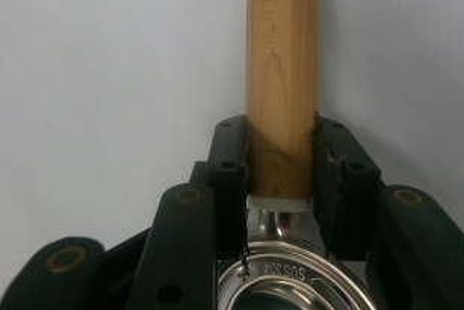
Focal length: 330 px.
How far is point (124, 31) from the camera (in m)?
0.125
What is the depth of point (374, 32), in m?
0.112
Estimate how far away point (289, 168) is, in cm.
8.9
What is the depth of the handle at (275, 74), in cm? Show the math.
True span ~ 1.9 cm
Edges: (247, 74), (316, 74)
Span in pixels = 316 - 247 = 69 px
Distance = focal length * true span / span in pixels = 330 * 1.9 / 69 = 9.1 cm
